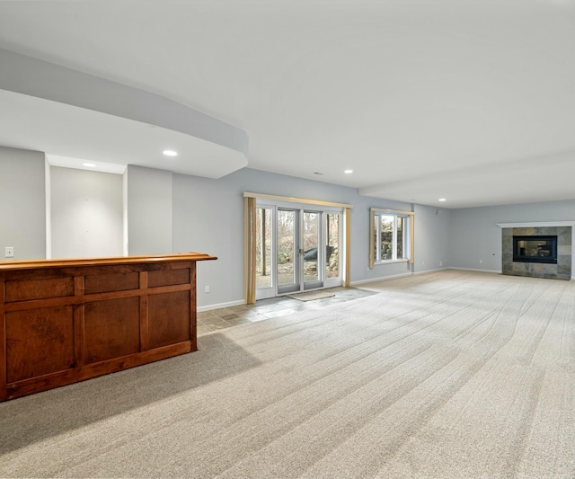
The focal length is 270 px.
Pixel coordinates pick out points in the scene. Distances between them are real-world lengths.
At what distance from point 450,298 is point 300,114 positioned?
4771 millimetres

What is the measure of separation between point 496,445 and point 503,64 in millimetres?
2627

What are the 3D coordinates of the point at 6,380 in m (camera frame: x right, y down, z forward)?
(-2.12, 1.07, 2.06)

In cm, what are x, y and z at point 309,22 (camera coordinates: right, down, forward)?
(14, -135, 169)

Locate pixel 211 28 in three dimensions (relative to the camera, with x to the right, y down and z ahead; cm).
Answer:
(-49, -135, 174)

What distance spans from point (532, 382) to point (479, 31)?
2753 mm

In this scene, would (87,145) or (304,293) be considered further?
(304,293)

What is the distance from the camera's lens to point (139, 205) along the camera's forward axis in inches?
156

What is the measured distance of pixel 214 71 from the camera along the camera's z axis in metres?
2.19

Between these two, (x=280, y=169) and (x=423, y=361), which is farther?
(x=280, y=169)

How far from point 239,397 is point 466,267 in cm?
1068

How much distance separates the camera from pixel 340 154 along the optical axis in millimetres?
4328

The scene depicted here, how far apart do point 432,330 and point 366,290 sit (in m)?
2.76

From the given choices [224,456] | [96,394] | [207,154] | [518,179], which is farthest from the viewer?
[518,179]

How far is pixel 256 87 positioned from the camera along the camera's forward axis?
2.42m

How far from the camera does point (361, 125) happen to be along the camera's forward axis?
3234 mm

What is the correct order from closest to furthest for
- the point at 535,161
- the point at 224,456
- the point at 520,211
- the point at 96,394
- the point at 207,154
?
the point at 224,456 → the point at 96,394 → the point at 207,154 → the point at 535,161 → the point at 520,211

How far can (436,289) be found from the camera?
21.2 feet

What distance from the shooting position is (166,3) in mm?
1555

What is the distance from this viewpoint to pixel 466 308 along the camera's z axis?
15.5 feet

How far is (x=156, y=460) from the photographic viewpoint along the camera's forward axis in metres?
1.51

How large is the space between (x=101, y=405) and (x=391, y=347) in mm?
2745

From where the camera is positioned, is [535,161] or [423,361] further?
[535,161]
